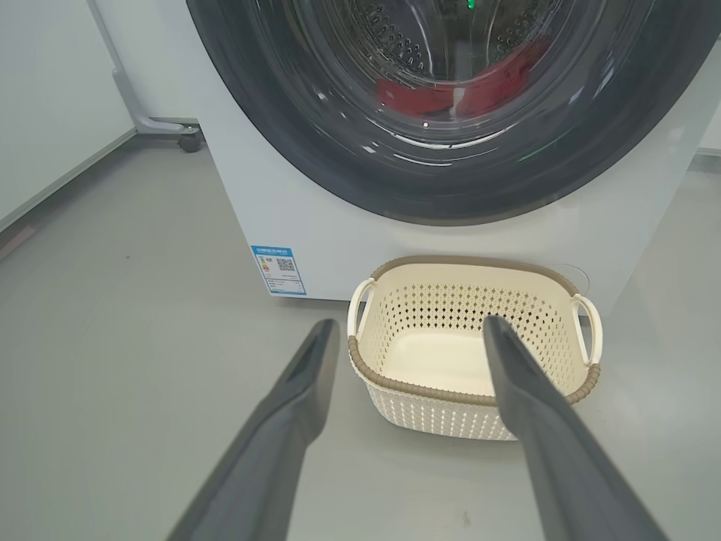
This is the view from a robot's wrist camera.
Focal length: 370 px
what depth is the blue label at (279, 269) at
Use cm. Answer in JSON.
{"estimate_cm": 58.5}
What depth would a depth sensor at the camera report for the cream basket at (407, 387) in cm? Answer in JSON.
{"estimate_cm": 34.3}
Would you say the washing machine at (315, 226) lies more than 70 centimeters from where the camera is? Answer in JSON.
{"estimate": false}
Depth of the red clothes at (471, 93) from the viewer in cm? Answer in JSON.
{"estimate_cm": 39.5}
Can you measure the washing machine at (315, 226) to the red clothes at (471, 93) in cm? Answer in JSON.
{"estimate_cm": 25.7}
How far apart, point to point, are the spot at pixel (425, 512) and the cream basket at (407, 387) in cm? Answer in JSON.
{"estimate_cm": 16.6}
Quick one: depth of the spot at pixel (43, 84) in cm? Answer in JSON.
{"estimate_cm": 79.0}
